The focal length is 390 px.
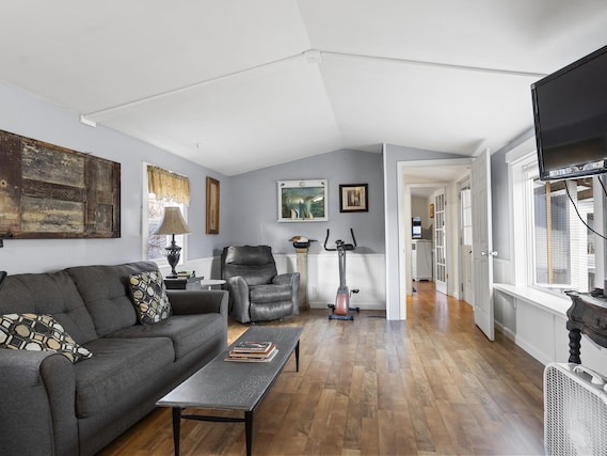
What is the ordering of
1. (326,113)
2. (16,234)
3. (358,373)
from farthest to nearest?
(326,113) > (358,373) > (16,234)

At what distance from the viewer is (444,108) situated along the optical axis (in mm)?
3563

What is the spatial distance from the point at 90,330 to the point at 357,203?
421cm

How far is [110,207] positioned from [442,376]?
3086 millimetres

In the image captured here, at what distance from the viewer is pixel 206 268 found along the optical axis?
5.39m

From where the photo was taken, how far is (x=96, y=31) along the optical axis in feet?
7.08

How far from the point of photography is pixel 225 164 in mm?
5596

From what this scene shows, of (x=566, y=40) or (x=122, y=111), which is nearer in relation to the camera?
(x=566, y=40)

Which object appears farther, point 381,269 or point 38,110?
point 381,269

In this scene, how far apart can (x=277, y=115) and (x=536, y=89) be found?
2.62m

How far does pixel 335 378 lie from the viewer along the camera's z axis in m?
3.01

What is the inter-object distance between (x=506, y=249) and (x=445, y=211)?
115 inches

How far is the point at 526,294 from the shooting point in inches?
140

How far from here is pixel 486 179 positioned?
161 inches

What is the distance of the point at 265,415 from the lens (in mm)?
2397

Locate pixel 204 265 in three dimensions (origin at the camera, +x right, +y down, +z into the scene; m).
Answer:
(-1.34, 0.50, 5.32)

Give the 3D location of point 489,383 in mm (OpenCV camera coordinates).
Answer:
(1353, 1134, 2835)

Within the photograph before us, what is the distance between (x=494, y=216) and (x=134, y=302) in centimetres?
398

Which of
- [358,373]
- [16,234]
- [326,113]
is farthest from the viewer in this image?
[326,113]

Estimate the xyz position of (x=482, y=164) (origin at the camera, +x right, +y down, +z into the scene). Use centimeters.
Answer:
(195, -68, 422)

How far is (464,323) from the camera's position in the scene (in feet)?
15.7

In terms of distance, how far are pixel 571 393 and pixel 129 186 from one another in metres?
3.64

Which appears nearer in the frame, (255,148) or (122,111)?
(122,111)
